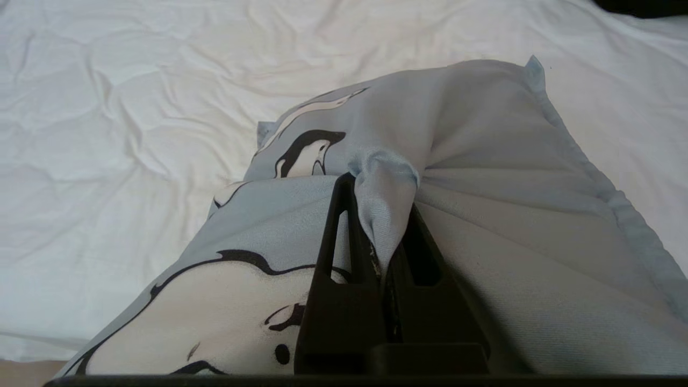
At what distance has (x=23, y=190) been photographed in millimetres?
732

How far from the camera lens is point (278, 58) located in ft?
2.590

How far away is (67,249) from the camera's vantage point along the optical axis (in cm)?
64.6

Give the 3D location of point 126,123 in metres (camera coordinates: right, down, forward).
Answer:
(-0.491, -0.161, 0.776)

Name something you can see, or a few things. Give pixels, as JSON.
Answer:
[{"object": "penguin pillow", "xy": [484, 160]}]

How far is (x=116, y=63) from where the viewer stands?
2.890 feet

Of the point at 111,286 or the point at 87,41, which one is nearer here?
the point at 111,286

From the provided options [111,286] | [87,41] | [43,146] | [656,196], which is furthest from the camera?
[87,41]

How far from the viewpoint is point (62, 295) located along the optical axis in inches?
24.00

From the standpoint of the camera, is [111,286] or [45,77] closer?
[111,286]

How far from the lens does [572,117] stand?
23.12 inches

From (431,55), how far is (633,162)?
1.325 ft

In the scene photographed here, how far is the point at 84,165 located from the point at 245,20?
0.509 metres

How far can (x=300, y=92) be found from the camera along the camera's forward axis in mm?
728

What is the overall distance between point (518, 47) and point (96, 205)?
89.5 cm

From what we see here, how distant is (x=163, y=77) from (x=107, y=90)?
0.482ft

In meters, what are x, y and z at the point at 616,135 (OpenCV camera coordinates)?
(0.445, -0.098, 0.558)

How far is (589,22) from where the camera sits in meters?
0.676
